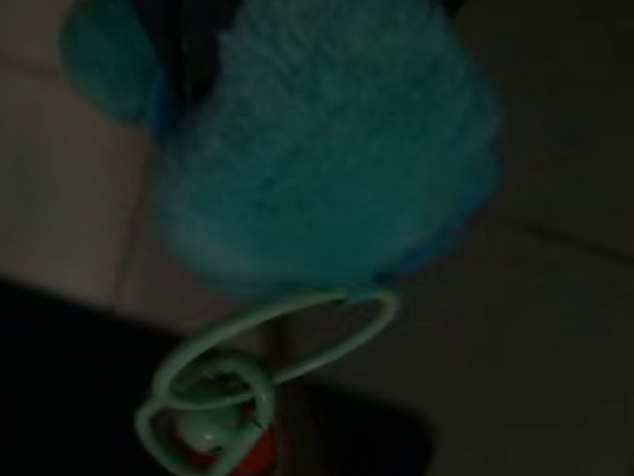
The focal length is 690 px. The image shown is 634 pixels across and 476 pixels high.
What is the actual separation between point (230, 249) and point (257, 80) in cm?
2.5

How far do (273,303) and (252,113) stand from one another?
0.116ft

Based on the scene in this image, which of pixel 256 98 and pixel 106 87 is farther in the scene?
pixel 106 87

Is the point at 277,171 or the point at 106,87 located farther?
the point at 106,87

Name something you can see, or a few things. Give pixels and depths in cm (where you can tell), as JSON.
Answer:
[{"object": "pale green ring", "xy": [254, 374]}, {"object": "fluffy teal keychain", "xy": [322, 150], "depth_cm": 7.5}]

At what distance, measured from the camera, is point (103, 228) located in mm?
712

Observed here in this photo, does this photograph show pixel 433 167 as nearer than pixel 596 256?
Yes

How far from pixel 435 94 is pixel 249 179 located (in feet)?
0.073

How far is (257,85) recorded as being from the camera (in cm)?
7.2

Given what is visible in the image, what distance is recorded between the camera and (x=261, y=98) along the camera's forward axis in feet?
0.239

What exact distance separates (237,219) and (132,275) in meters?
0.674

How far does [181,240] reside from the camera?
0.294ft

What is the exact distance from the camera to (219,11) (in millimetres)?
71

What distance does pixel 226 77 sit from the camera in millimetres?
74

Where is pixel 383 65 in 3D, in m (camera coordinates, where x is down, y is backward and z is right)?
(-0.018, -0.071, 0.007)

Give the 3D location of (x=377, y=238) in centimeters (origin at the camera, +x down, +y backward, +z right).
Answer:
(0.0, -8.6, 0.7)

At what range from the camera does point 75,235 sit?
71.4 cm

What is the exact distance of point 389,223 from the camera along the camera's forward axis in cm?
8.4
